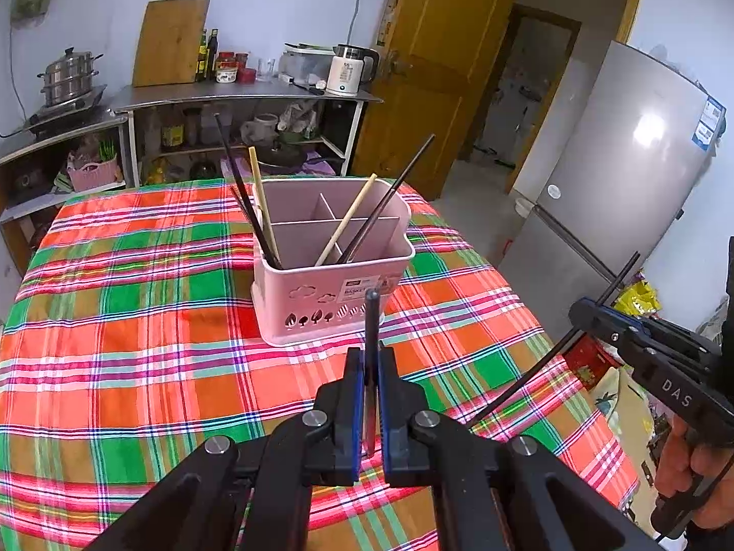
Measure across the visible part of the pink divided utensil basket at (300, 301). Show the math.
True size ≈ 16.7 cm
Edge pixels: (331, 178), (334, 335)
Size in the image = √((334 − 331)² + (335 − 178)²) = 157 px
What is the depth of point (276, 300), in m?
0.267
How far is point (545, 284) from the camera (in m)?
1.106
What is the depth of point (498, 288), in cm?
46.5
